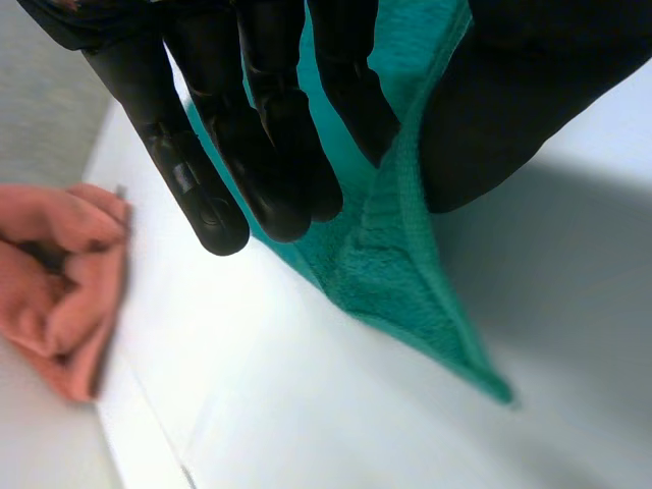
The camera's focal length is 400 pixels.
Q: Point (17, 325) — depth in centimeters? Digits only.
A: 39.8
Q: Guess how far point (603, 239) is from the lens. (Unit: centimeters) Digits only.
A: 14.9
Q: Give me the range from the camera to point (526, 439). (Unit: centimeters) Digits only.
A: 15.1
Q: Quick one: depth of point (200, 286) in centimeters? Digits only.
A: 32.1
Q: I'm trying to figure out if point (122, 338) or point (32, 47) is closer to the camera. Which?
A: point (122, 338)
